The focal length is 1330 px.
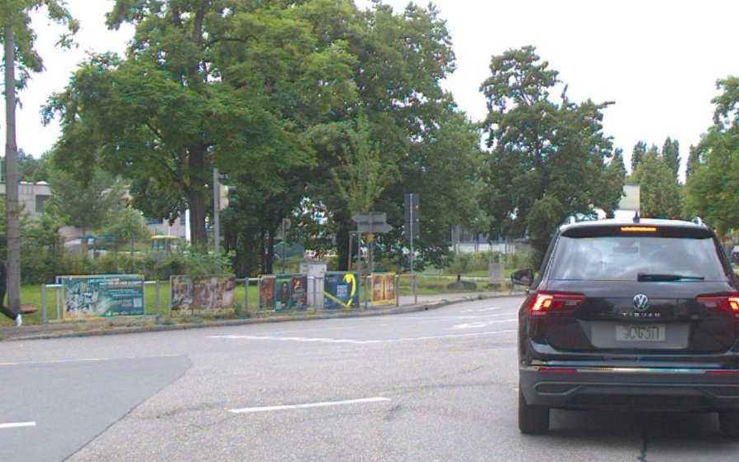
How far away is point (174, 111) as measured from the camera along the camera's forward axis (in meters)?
35.7

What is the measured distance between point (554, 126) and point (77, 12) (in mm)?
41031

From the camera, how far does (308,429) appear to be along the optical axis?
34.2 ft

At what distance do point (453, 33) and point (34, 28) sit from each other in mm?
31356

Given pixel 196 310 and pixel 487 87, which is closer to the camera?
pixel 196 310

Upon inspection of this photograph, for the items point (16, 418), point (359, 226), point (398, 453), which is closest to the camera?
point (398, 453)

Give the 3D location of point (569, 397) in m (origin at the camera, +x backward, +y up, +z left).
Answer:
(-9.38, -1.12, -1.42)

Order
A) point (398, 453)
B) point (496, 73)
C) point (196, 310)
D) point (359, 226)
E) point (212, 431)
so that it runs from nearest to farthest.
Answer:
point (398, 453) < point (212, 431) < point (196, 310) < point (359, 226) < point (496, 73)

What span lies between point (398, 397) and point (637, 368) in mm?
3840

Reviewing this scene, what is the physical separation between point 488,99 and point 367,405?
2410 inches

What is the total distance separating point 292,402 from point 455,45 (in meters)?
47.3

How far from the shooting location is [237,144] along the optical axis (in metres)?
36.8

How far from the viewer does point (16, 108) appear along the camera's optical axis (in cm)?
3170

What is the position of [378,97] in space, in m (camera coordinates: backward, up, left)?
(-56.42, 5.33, -0.39)

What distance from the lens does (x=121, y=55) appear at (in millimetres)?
36366

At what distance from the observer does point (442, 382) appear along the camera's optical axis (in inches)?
545

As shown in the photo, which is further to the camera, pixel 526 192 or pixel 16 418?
pixel 526 192

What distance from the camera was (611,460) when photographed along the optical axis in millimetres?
8892

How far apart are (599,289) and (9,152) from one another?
24394 mm

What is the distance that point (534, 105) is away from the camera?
6905 cm

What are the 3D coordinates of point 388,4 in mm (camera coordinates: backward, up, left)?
(-57944, 9335, -824)

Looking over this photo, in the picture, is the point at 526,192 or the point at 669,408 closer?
the point at 669,408

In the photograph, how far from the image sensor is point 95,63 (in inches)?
1413
